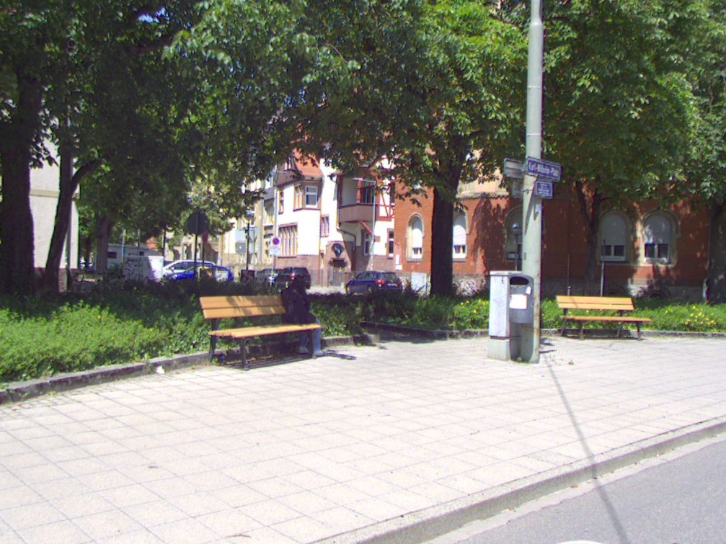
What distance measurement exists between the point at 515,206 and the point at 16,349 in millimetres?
32990

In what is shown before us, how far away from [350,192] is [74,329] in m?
51.5

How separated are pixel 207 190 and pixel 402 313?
34991 mm

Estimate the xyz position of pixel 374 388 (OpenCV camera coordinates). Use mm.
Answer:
(106, 1220, 7919)

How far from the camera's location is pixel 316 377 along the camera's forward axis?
8236 millimetres

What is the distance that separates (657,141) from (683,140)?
2.72m

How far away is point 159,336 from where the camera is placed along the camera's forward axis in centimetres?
851

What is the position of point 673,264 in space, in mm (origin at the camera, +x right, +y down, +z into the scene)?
(14932, -317, 37763)

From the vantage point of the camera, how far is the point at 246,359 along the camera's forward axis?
9165 mm

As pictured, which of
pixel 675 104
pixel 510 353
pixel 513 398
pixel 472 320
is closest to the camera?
pixel 513 398

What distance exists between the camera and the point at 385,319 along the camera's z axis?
1596cm

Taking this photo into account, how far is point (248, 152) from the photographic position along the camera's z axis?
1417 centimetres

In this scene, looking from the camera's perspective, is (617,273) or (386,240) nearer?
(617,273)

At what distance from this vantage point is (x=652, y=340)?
15.4 m

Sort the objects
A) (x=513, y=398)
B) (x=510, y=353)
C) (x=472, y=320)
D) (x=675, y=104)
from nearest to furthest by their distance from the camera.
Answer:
1. (x=513, y=398)
2. (x=510, y=353)
3. (x=472, y=320)
4. (x=675, y=104)

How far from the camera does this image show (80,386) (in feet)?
22.1

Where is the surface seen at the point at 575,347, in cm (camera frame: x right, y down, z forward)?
(369, 130, 1336)

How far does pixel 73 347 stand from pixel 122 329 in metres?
1.12

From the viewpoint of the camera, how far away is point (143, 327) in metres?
8.28

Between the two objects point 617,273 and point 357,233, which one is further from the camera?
point 357,233

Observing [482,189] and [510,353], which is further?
[482,189]

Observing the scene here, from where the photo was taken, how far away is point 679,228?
3781cm

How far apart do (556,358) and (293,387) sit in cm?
564
